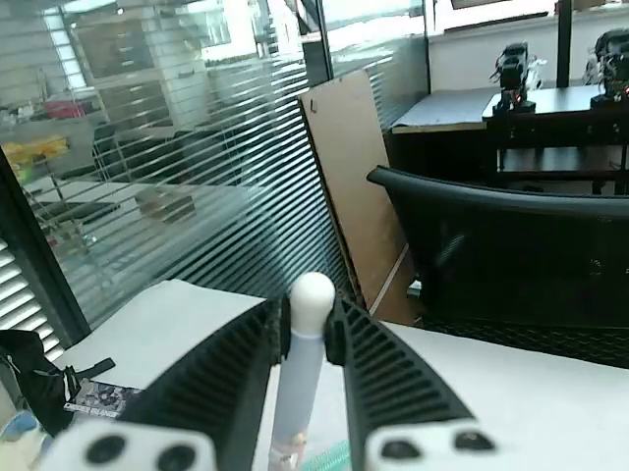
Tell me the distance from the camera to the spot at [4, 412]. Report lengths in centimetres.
47.6
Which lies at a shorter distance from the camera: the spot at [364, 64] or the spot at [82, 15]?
spot at [82, 15]
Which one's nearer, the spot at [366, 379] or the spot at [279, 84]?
spot at [366, 379]
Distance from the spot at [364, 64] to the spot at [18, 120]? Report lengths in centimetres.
106.7
